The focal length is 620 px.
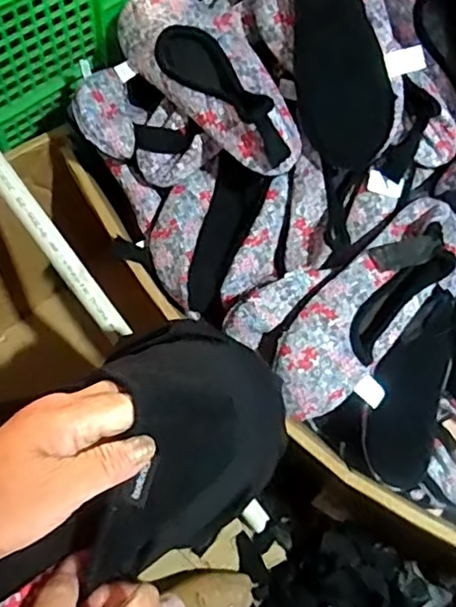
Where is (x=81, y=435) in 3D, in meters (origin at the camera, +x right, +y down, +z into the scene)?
(-0.078, 0.070, 0.330)

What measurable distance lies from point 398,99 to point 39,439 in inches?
17.72

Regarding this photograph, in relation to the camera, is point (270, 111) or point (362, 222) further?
point (362, 222)

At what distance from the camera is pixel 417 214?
24.63 inches

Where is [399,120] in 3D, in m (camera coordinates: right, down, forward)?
(0.162, -0.174, 0.590)

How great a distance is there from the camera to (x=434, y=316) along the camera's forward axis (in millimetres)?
658

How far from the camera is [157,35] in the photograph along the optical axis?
61.5cm

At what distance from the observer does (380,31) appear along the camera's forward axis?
0.572 m

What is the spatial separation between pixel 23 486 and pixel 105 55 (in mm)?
564

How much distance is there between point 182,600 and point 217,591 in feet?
0.142

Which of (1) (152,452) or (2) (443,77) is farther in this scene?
(2) (443,77)

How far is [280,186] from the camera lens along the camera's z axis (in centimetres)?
65.0

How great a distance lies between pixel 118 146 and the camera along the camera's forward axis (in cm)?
60.9

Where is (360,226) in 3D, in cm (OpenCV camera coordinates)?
(13.7, -8.0, 65.0)

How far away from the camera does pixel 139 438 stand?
342 millimetres

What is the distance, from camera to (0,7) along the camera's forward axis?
57.3cm

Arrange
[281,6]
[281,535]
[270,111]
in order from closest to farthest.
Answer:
[270,111] < [281,6] < [281,535]

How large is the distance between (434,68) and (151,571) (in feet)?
2.184

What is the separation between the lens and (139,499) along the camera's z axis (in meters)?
0.348

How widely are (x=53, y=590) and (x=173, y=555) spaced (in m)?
0.471

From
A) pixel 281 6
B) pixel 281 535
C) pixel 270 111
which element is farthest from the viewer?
pixel 281 535

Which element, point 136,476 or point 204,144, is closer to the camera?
point 136,476

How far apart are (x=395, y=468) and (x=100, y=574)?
0.372m
